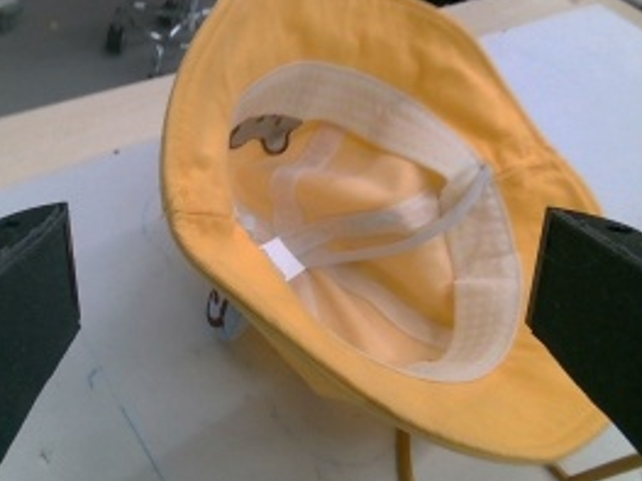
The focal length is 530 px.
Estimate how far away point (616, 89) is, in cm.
47.7
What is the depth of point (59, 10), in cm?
147.5
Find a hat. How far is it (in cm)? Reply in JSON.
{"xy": [364, 174], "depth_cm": 27.1}
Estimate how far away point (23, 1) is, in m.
1.47
